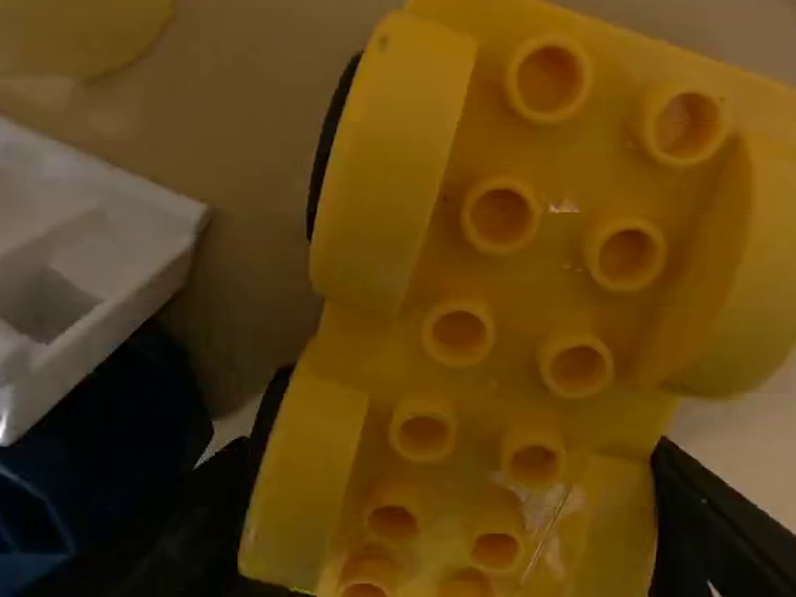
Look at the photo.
### Should a hand pushing the white block near 84,265 toward the gripper rest on its right side, camera's view?
no

### Bucketing x into two bins where bin 0 is the left half, which does the white block near 84,265 fall in, column 1 or column 0?
column 0

### In a NumPy image array indexed as img[row, col] with row 0 at the top, is the row index of the dark blue block near 99,449 smaller than that of the white block near 84,265?
no

